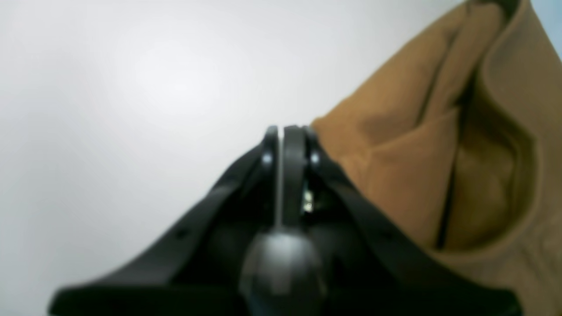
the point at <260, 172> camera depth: 9.4 centimeters
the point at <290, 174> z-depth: 9.6 centimeters
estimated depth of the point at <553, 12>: 14.4 centimeters
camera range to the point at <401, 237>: 6.2 centimeters
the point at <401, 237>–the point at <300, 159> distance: 4.7 centimeters
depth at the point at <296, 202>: 9.9 centimeters
